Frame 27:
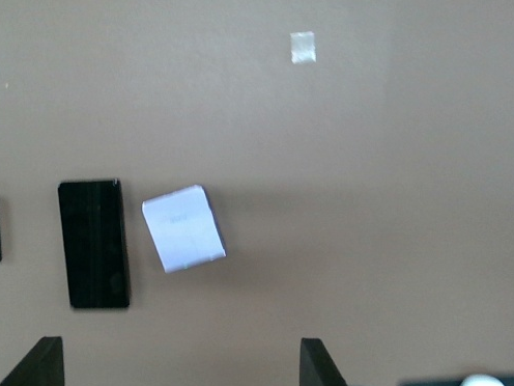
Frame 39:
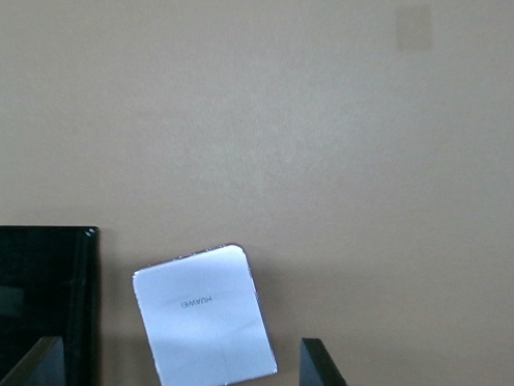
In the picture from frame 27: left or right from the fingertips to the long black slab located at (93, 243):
Left.
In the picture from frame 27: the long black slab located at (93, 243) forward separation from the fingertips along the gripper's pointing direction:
0.300 m.
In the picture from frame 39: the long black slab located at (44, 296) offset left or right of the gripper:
0.096 m left.
